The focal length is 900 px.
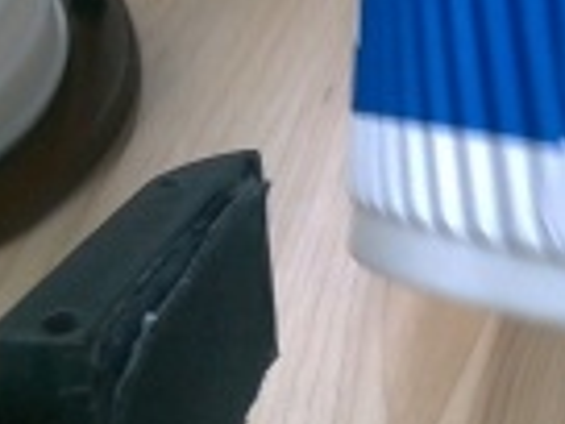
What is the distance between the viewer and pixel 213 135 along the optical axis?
0.226 m

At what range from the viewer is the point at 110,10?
232 millimetres

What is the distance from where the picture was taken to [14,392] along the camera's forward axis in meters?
0.070

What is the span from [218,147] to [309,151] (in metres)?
0.022

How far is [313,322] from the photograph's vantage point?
0.650 feet

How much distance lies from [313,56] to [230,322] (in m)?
0.155

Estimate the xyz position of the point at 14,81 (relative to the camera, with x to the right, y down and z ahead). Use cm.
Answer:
(-5.4, -2.8, 20.5)

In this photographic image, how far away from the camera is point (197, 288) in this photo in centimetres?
8.2

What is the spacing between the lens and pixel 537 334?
19.0 cm

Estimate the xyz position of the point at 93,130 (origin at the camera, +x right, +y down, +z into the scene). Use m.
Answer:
(-0.041, -0.019, 0.217)

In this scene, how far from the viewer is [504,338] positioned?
191 millimetres

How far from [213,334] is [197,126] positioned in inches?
5.72

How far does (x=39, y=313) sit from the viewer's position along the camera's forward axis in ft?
0.236

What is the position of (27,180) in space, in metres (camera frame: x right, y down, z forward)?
(-0.052, -0.007, 0.211)

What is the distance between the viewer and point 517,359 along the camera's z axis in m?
0.188
